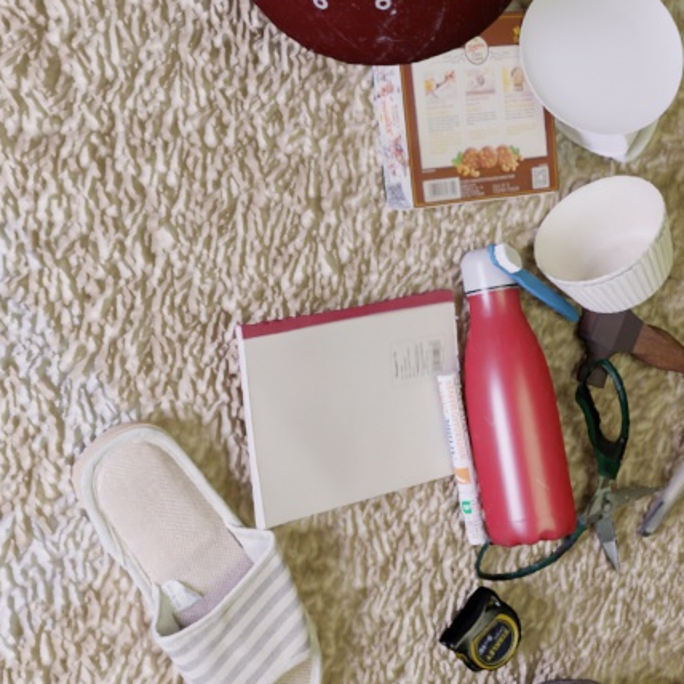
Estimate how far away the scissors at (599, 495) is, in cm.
124.9
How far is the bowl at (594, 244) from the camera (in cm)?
121.0
